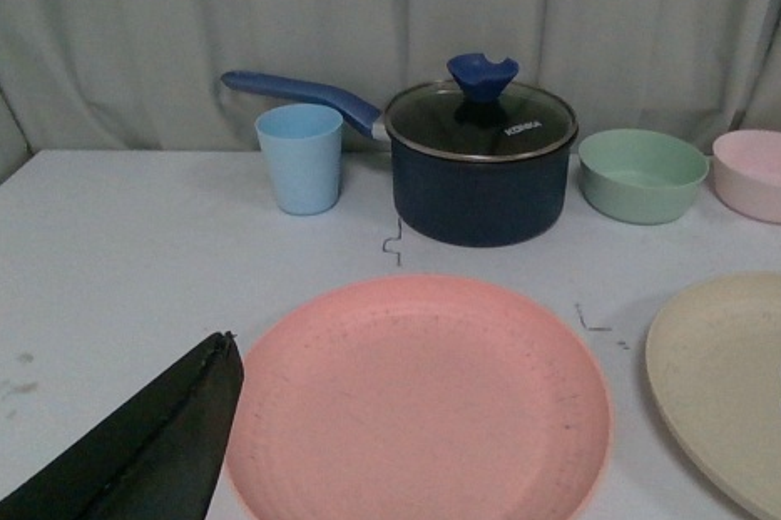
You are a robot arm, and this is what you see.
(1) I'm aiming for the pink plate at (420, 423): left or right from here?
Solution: Left.
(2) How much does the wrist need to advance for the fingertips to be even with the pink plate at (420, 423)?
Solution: 0.207m.
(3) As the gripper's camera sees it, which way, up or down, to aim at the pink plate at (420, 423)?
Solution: Down.
